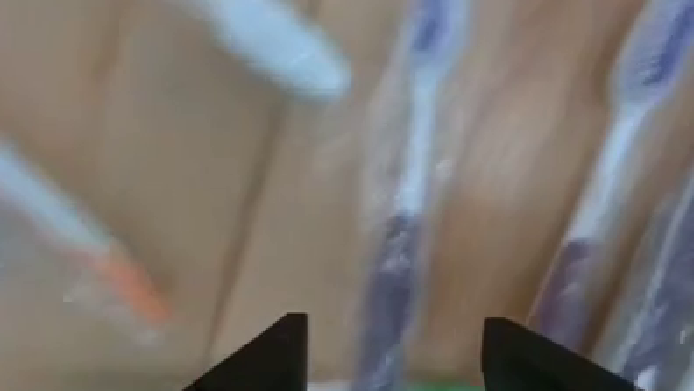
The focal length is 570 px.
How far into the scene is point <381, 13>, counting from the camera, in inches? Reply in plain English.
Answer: From the viewpoint of this photo, point <381, 13> is 5.4 inches away.
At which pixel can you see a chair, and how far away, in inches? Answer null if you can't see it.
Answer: null
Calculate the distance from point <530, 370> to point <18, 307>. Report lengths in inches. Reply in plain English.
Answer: The straight-line distance between point <530, 370> and point <18, 307> is 5.0 inches.
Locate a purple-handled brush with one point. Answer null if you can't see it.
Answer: <393, 302>
